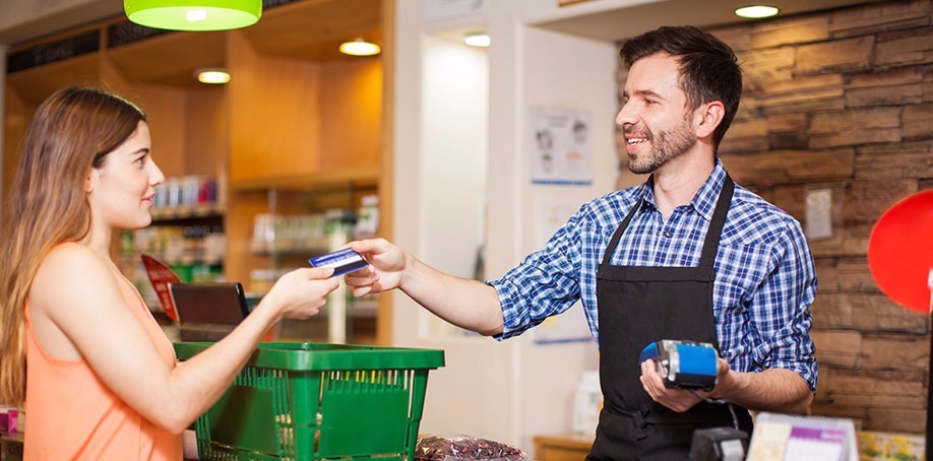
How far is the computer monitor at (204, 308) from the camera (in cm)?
311.1
